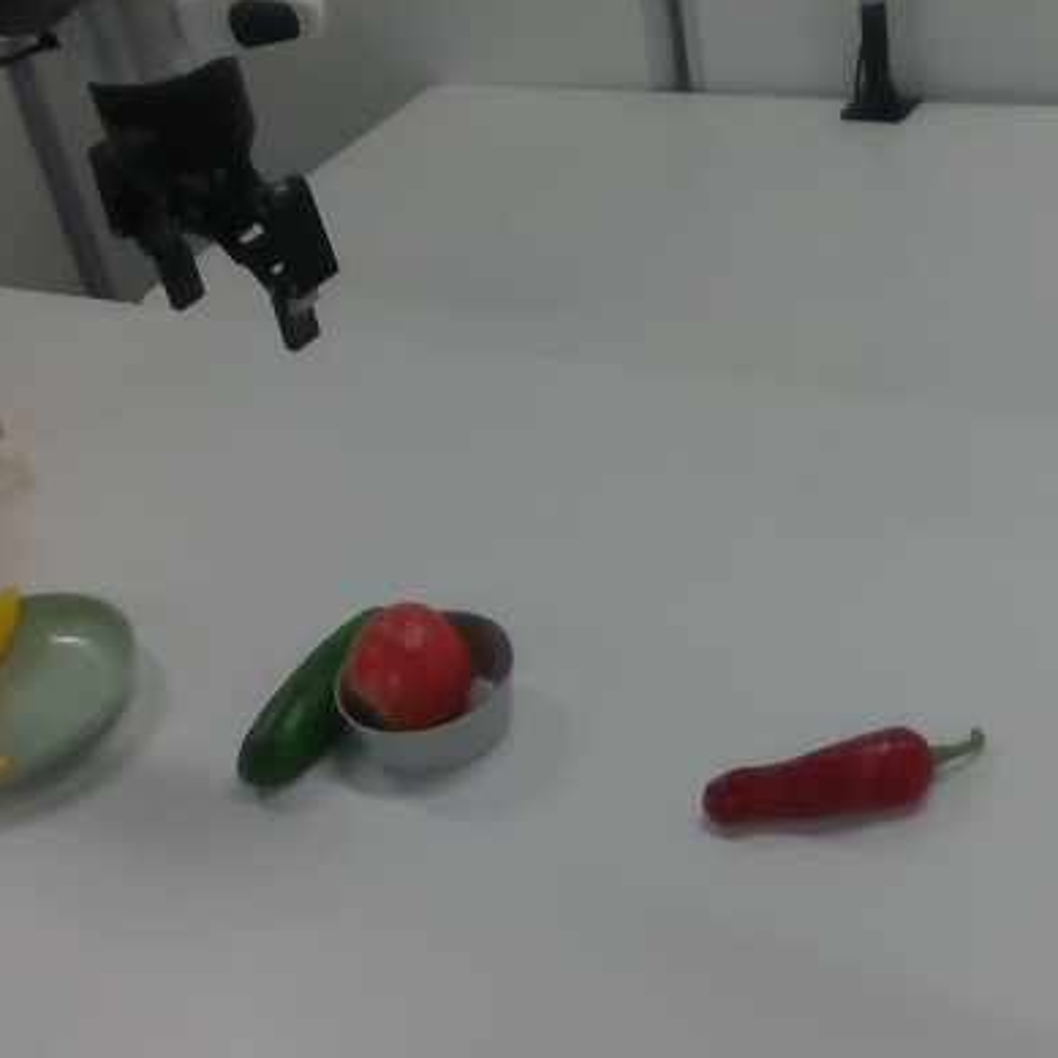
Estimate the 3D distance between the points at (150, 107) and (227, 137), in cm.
4.2
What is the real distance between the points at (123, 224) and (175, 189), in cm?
6.7
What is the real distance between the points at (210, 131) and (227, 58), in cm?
4.0
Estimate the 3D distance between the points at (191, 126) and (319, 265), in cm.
9.8
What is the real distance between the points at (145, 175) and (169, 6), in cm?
9.6
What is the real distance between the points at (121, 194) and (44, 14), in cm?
21.5
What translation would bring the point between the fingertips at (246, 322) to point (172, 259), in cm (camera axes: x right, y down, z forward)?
-4.2, -3.6, 0.0
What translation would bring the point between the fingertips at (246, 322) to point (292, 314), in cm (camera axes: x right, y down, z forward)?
3.6, -0.1, -4.5
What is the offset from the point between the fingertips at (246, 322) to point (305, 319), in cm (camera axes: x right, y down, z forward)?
4.3, 0.2, -4.1
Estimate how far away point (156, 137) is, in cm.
82.8
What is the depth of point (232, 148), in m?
0.850
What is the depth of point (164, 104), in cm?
81.8
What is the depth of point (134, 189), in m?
0.927
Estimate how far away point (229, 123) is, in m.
0.844
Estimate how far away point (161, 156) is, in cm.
83.5
